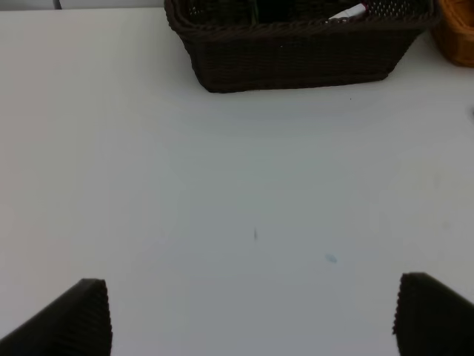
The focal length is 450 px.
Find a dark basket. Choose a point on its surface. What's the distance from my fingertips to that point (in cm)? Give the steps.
Where the fingertips would meet: at (253, 290), depth ≈ 12.4 cm
Dark basket: at (296, 58), depth ≈ 49.7 cm
Forward = object depth − fingertip depth = 49.7 − 12.4 = 37.3 cm
Right of the fingertips ≈ 5.8 cm
Down from the fingertips ≈ -16.5 cm
Total distance = √(forward² + right² + down²) = √(37.3² + 5.8² + (-16.5)²) = 41.2 cm
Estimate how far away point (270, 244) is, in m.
0.427
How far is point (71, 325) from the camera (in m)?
0.098
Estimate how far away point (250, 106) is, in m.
0.531
